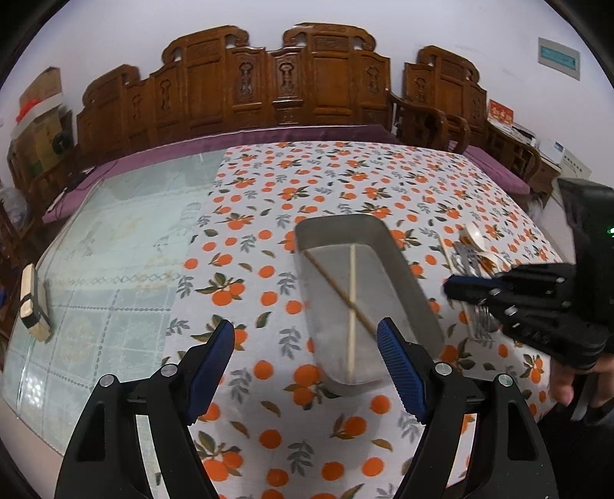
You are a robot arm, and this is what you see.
Measured from the camera, the surface at <135, 237> is 15 inches away.
In this image, the depth of the surface at <147, 88> is roughly 34 inches.
The estimated depth of the surface at <164, 292> from the camera is 11 inches.
The picture puts the surface at <362, 204> at a depth of 17 inches.
The z-distance from the camera to the surface at <431, 205> is 17 inches.
Measured from the camera, the closer of the surface at <394, 185> and the surface at <390, 362> is the surface at <390, 362>.
The estimated distance from the surface at <135, 237> to the surface at <147, 88> is 50 inches.
